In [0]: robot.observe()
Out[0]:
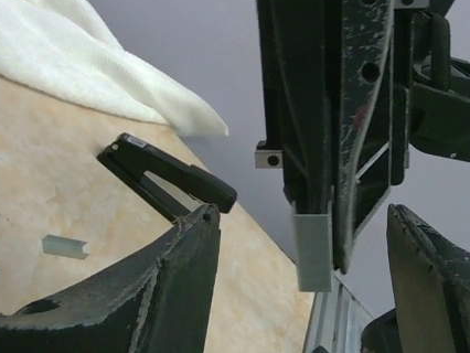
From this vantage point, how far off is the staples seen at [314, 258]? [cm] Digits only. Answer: 16.9
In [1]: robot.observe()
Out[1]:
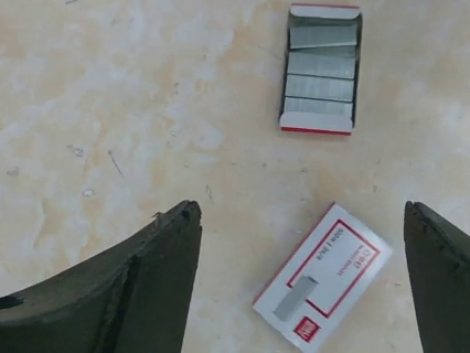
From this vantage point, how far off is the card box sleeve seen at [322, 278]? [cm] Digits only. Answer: 24.6
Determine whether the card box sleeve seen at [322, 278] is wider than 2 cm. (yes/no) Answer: yes
